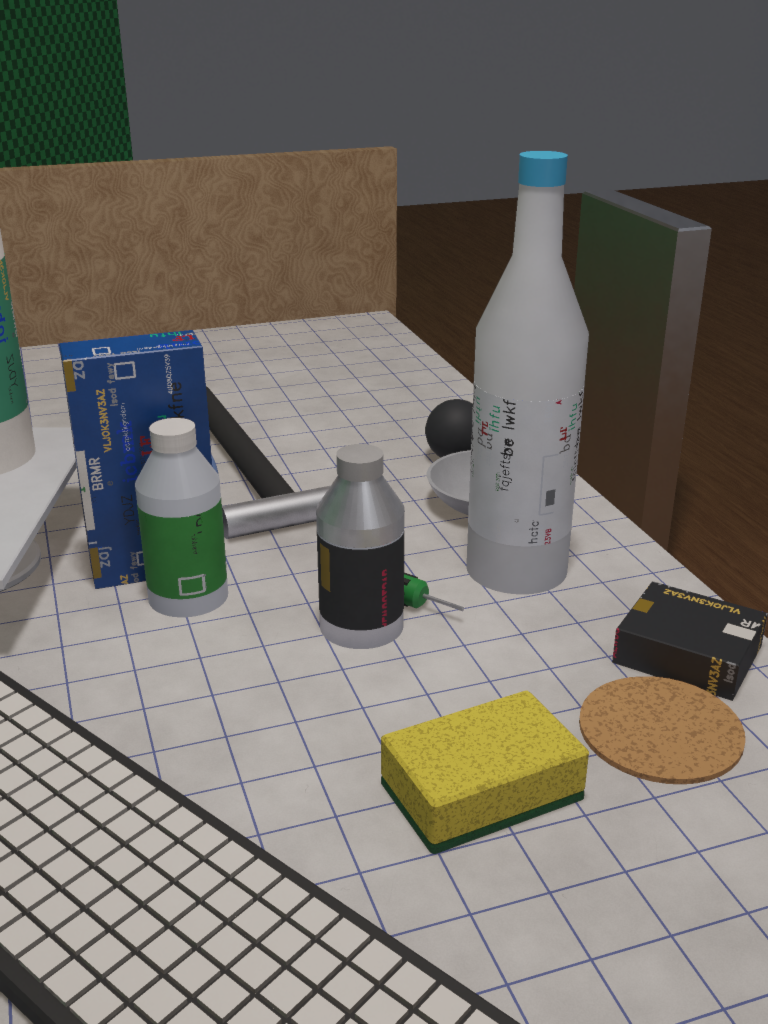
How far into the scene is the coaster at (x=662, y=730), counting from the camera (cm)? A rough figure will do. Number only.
65

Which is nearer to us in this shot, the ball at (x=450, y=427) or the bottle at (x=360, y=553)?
bottle

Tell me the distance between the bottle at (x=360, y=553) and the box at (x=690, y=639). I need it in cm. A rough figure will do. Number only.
22

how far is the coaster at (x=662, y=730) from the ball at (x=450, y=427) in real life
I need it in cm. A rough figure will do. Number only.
39

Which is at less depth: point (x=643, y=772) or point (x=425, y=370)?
point (x=643, y=772)

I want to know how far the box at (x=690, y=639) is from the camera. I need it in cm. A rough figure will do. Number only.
69

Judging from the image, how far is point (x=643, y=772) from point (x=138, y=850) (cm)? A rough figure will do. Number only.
28

